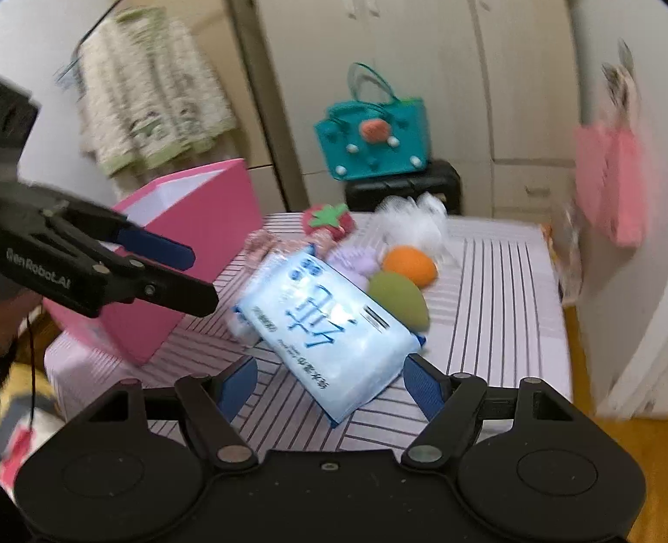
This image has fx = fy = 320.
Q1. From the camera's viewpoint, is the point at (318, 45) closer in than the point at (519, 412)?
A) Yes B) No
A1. B

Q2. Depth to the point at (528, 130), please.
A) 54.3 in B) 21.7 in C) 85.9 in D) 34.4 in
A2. D

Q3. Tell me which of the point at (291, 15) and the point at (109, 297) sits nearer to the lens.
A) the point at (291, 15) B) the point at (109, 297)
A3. B

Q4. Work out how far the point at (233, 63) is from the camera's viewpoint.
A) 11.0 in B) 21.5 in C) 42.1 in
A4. C

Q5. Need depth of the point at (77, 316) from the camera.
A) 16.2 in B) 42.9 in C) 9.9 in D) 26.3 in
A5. C

